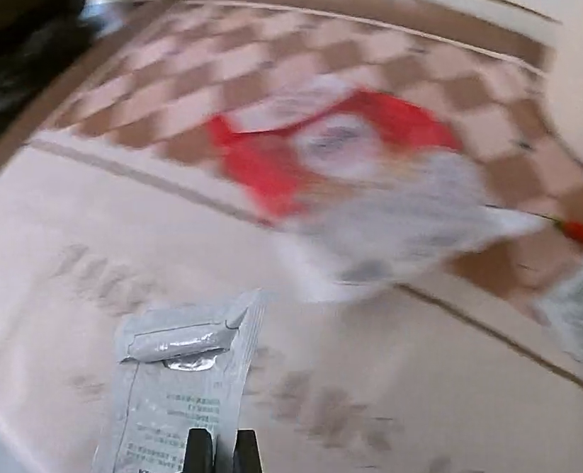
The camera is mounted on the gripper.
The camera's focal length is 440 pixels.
Prompt: How far does the spot at 404,20 lie from the point of view of this shot? (Unit: millimeters)
Response: 417

Prompt: Length of the straight line joining the spot at 432,207 and the spot at 148,335? (Unit: millimeters)
Response: 203

Prompt: Which is nearer to us in this shot, the spot at 50,352 or the spot at 148,335?
Response: spot at 148,335

Prompt: I want to know how far the spot at 427,40 is from the camera. (Unit: millimeters)
Response: 395

Prompt: Is the spot at 432,207 nearer the camera than the spot at 70,6 is?
Response: yes

Prompt: Checking: how far is the spot at 50,352 from the spot at 404,20? (Unit: millimeters)
Response: 455

Prompt: What's the range from the camera to the spot at 165,78? (Unit: millimeters)
Response: 410

Prompt: If you stretched a string from the spot at 427,40 straight to the spot at 165,78, how long would it be? (Unit: millimeters)
Response: 265

